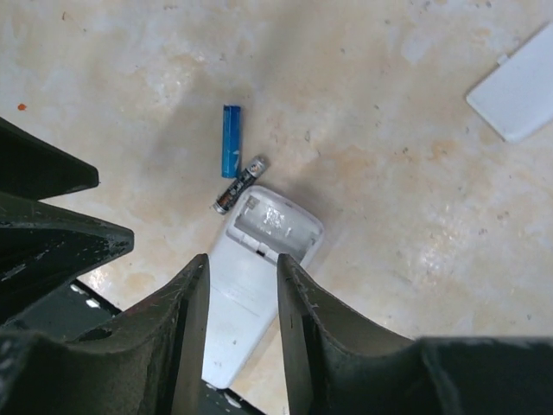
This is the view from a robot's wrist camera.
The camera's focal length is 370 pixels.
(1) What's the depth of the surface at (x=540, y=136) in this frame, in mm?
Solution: About 196 mm.
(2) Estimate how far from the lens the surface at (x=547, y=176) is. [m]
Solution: About 0.199 m.
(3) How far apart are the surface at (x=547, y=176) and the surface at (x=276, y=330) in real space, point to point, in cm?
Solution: About 17.6 cm.
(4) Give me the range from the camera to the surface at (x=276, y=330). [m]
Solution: About 0.246 m.
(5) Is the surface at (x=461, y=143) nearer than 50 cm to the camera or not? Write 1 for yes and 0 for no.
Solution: 1
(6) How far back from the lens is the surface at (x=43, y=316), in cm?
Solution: About 28.2 cm.
